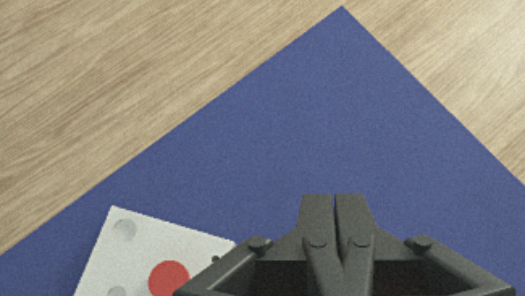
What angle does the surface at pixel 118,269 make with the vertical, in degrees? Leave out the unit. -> 90
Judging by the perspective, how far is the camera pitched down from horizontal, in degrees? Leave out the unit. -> 72
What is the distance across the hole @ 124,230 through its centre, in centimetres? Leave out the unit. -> 2
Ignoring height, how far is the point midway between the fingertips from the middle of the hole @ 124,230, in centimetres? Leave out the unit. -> 18
